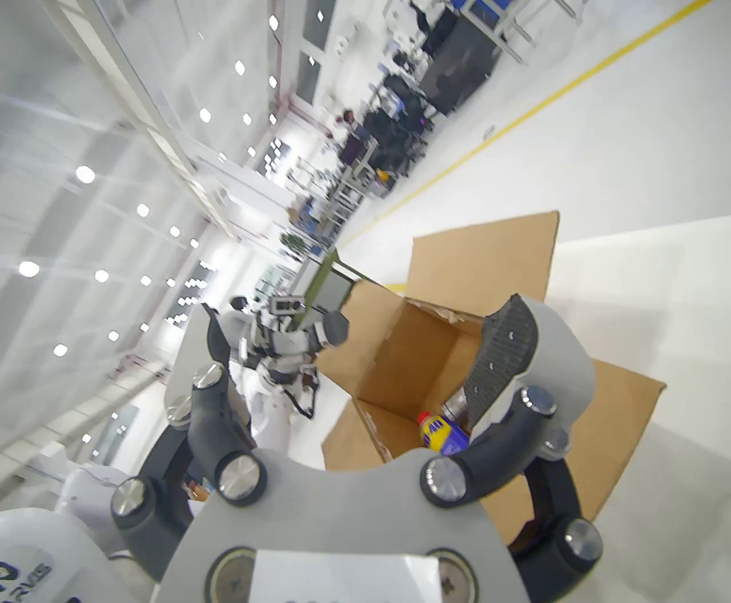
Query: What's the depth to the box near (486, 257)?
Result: 34 cm.
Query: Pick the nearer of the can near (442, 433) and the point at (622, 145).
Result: The can near (442, 433).
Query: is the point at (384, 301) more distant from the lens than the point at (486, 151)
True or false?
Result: False.
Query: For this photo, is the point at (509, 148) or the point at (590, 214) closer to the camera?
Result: The point at (590, 214).
